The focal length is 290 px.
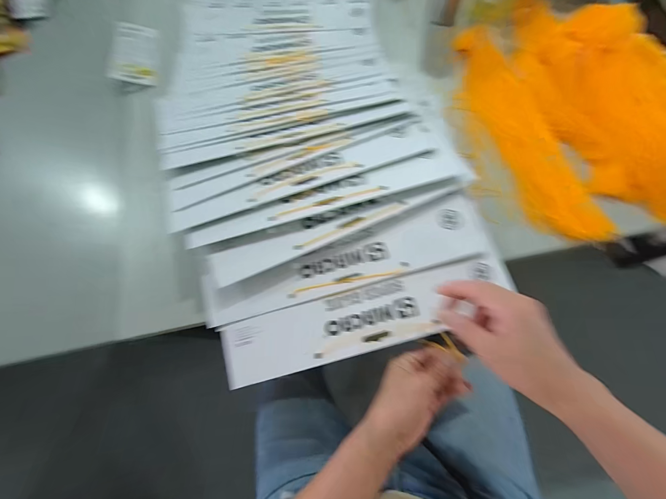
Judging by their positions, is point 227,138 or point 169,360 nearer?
point 227,138

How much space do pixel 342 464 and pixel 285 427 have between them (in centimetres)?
19.9

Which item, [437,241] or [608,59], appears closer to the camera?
[437,241]

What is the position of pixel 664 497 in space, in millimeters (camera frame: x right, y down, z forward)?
(261, 195, 228)

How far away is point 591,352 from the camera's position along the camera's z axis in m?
1.485

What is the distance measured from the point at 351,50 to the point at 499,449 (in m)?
0.696

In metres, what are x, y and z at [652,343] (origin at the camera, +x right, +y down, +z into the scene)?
(1.369, 0.404, 1.246)

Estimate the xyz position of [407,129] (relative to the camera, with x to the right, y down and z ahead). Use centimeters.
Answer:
(10.7, -17.2, 41.6)

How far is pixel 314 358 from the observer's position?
1.155ft

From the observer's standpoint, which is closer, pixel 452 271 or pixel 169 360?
pixel 452 271

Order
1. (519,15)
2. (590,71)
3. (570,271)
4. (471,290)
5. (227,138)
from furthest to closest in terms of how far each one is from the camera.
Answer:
(570,271) → (519,15) → (590,71) → (227,138) → (471,290)

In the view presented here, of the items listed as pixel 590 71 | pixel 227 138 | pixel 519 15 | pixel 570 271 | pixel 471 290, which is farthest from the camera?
pixel 570 271

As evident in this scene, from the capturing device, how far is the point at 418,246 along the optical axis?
379mm

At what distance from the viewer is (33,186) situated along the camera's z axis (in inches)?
29.24

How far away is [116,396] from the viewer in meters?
1.161

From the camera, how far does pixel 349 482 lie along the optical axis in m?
0.298

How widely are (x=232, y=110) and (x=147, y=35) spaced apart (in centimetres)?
32.5

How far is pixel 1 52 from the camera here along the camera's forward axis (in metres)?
0.566

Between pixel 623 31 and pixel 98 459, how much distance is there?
186.9 centimetres

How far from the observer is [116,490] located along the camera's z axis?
3.771 ft

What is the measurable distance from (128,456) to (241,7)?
1608mm

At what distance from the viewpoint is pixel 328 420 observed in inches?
19.69

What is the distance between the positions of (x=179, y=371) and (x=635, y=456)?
1534mm
